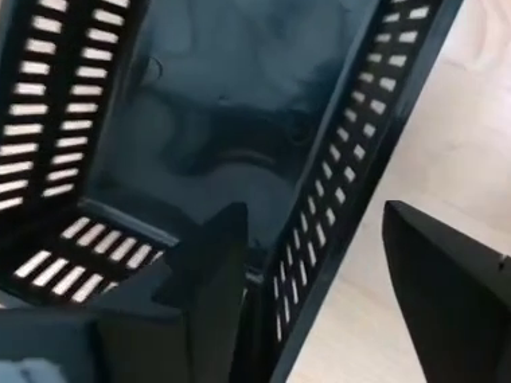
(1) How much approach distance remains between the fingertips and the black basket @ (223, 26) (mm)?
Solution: 69mm
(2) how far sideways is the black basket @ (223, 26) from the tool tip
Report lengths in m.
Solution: 0.028m left
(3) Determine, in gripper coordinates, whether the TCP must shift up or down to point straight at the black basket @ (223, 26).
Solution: up
